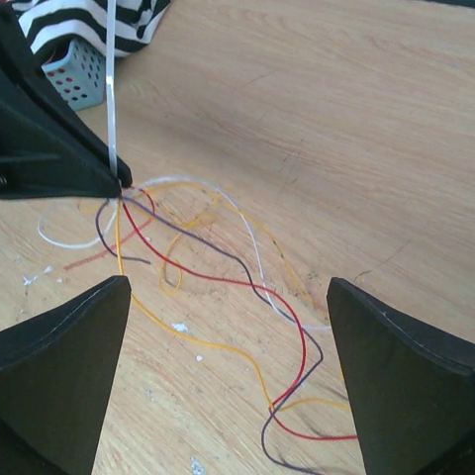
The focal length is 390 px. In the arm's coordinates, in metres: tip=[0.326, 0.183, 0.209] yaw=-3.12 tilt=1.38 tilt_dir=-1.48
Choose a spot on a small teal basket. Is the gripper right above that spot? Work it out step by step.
Small teal basket: at (77, 74)
Spot straight below the gripper: (308, 371)
Offset right in the picture ≈ -0.247 m
Offset up in the picture ≈ 0.354 m
Picture right, in the arm's axes = (cos(yaw), sin(yaw)) = (cos(-3.12), sin(-3.12)) = (-1.000, -0.022)
Picture up, in the arm's axes = (-sin(yaw), cos(yaw)) = (0.022, -1.000)
Move = offset right · picture right + offset up · picture up = -0.247 · (-1.000, -0.022) + 0.354 · (0.022, -1.000) = (0.255, -0.349) m
New position = tip + move = (0.326, 0.183) + (0.255, -0.349) = (0.581, -0.166) m
Distance to move = √(0.255² + (-0.349)²) = 0.432 m
Lined up (within 0.02 m)? 0.432 ≥ 0.02, so no
